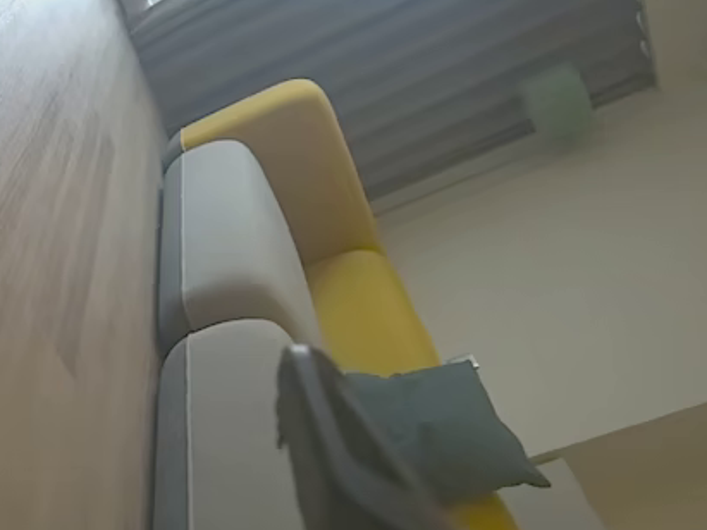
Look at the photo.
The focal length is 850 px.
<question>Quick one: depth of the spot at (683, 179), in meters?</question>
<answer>3.284 meters</answer>
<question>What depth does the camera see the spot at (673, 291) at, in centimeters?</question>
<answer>284.7 centimeters</answer>
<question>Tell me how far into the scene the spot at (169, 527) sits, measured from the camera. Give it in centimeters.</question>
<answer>145.0 centimeters</answer>
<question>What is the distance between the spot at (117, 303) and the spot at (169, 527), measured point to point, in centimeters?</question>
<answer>58.1 centimeters</answer>
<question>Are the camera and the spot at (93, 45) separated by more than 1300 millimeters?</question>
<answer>Yes</answer>
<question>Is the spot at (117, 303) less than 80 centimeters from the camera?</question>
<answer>No</answer>
